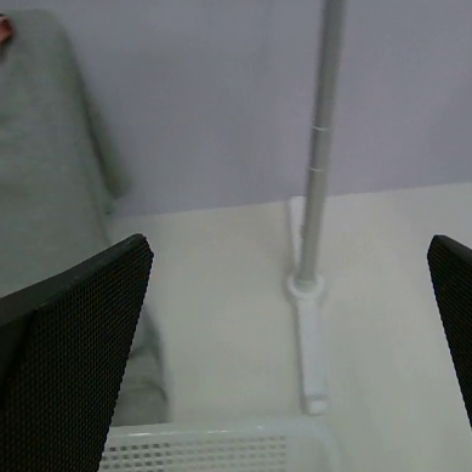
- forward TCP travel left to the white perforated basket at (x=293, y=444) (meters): 0.028
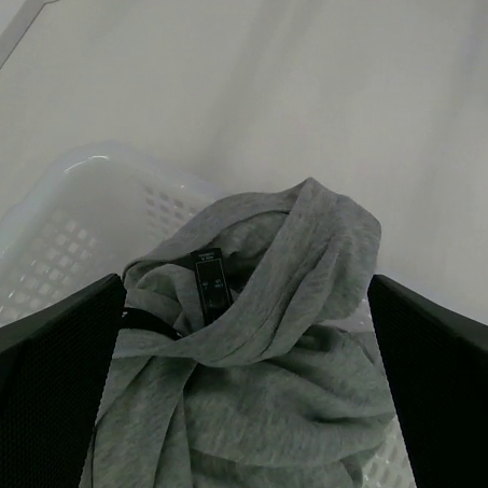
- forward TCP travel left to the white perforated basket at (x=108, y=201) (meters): 0.106
